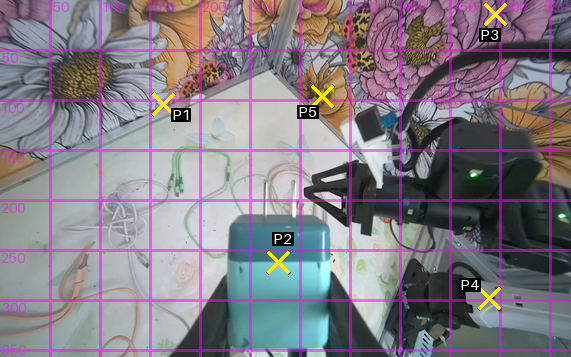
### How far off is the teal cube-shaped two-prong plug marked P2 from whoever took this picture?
7.6 centimeters.

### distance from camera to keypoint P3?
38.9 centimeters.

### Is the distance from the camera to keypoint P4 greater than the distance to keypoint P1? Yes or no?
No.

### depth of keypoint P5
73.9 centimeters.

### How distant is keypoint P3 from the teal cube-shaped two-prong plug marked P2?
61.5 centimeters.

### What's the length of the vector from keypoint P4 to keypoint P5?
64.1 centimeters.

